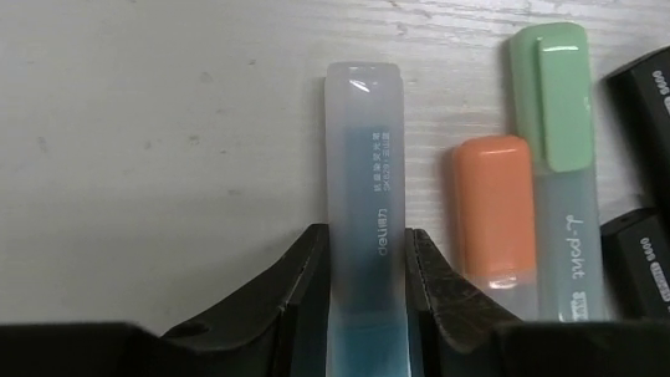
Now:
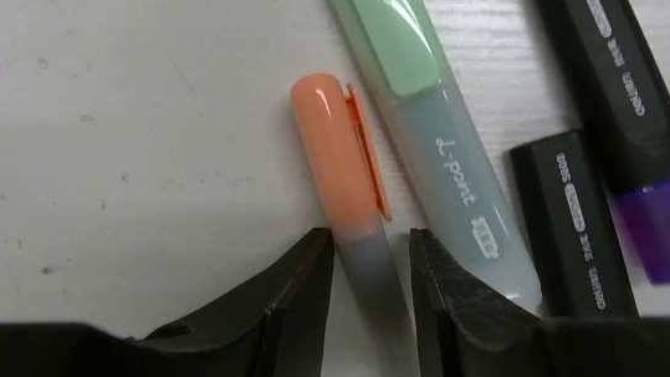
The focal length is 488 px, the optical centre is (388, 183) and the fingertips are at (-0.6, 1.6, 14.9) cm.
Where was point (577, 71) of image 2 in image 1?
[654, 162]
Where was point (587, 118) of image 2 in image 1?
[667, 203]
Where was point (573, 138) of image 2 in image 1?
[655, 224]
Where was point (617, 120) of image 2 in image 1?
out of view
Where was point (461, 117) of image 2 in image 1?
[591, 200]
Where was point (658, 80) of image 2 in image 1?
out of view
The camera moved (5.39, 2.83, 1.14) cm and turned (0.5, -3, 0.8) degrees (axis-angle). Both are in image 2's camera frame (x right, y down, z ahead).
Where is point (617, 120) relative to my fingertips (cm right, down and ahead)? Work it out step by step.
Match in image 1: out of view, so can't triangulate
Depth ≈ 13.8 cm
Right of the camera = (x - centre x) * depth / focal length = (617 - 388) * 13.8 / 488 = 6.5 cm
Down from the camera = (y - centre y) * depth / focal length = (120 - 183) * 13.8 / 488 = -1.8 cm
Offset = (right, down, depth) - fingertips = (6.5, -1.8, 13.8) - (-0.6, 1.6, 14.9) = (7.1, -3.4, -1.1) cm
Would the fingertips close on that exact spot? no
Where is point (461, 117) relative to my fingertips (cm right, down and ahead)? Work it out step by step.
Match in image 1: (591, 200)
Lens distortion: small
Without the rotation = (591, 200) rotated by (-0.5, 3, -0.8) degrees = (622, 202)
Shift in x = 622 - 461 = 161 px
Pixels from centre = 622 - 388 = 234 px
Depth = (focal length * move right - pixels from centre * move ahead) / shift = (488 * 5.39 - 234 * 1.14) / 161 = (2630.32 - 266.76) / 161 = 2363.56 / 161 = 14.7 cm
Right of the camera = (x - centre x) * depth / focal length = (461 - 388) * 14.7 / 488 = 2.2 cm
Down from the camera = (y - centre y) * depth / focal length = (117 - 183) * 14.7 / 488 = -2.0 cm
Offset = (right, down, depth) - fingertips = (2.2, -2.0, 14.7) - (-0.6, 1.6, 14.9) = (2.8, -3.6, -0.2) cm
Would the fingertips close on that exact spot? no
